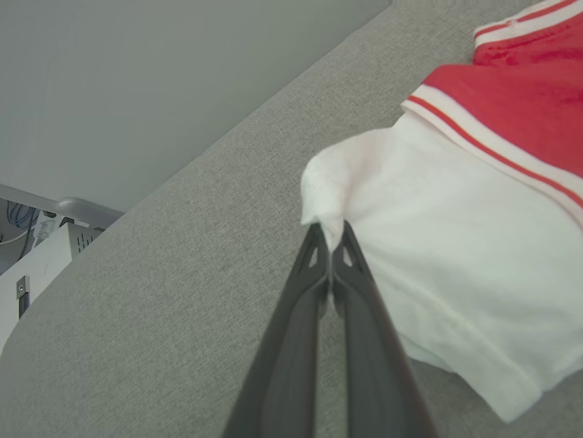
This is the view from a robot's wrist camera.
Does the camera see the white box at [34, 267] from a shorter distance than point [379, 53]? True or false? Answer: false
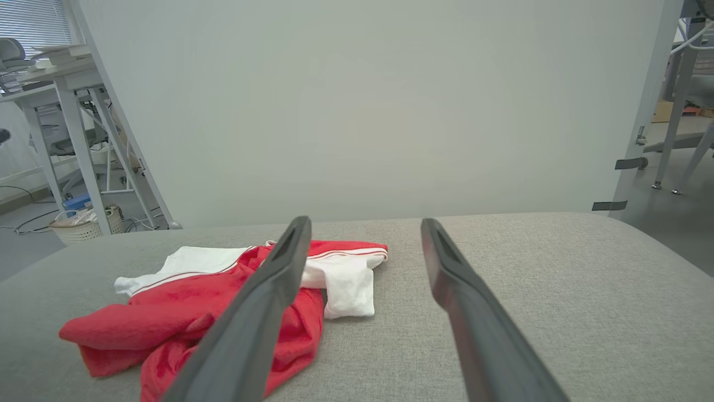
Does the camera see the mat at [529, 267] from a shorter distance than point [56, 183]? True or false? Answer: true
